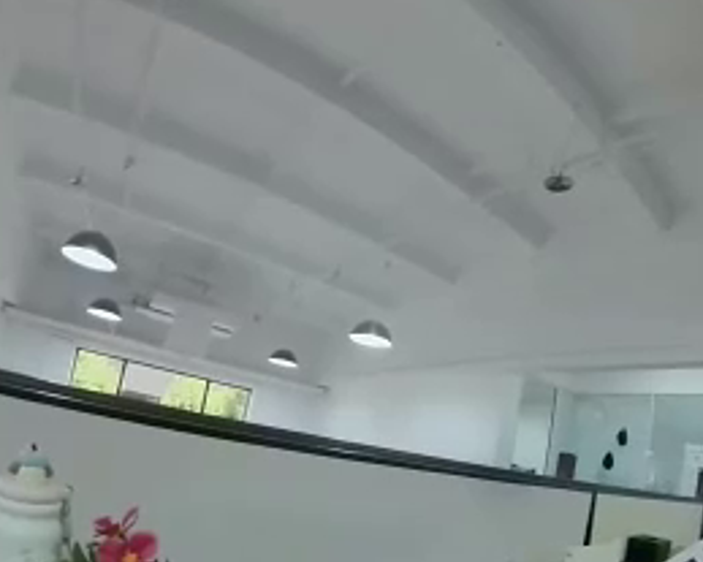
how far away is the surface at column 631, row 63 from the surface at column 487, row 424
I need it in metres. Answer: 3.85 m
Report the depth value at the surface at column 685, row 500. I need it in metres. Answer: 1.52 m
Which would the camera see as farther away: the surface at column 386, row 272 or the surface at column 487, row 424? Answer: the surface at column 386, row 272
